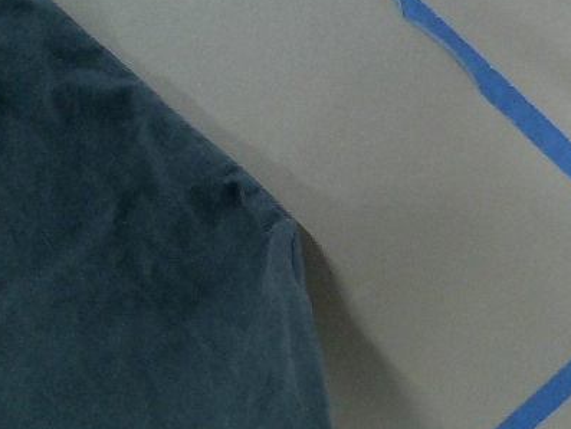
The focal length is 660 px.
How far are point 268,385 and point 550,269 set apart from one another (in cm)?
11.6

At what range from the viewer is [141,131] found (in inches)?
10.80

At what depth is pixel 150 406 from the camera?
0.29m

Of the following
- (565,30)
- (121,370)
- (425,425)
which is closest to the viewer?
(565,30)

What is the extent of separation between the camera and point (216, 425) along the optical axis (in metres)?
0.28

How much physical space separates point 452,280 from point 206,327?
102 mm

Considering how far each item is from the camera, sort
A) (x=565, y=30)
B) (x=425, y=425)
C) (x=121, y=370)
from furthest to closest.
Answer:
(x=121, y=370)
(x=425, y=425)
(x=565, y=30)

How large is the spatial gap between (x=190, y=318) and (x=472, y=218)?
12.2 centimetres

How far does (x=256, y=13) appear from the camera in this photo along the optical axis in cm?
26.4

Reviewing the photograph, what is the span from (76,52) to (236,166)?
0.08m

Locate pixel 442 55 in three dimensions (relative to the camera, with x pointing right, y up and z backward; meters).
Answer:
(0.060, 0.060, -0.249)

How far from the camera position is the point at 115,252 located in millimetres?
284

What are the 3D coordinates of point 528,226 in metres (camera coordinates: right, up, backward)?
(0.092, -0.005, -0.247)

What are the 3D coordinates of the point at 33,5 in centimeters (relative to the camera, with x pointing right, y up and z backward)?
(-10.2, 8.5, -27.8)

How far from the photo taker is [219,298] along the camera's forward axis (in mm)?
274

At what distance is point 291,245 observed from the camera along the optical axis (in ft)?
0.85

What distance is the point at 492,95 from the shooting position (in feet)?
0.81

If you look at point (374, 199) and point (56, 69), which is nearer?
point (374, 199)

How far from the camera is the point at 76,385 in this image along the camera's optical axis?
293 mm

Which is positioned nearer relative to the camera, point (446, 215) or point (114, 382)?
point (446, 215)

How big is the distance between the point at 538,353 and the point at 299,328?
0.09 metres

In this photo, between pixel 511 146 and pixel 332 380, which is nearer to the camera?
pixel 511 146

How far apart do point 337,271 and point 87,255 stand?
0.11m
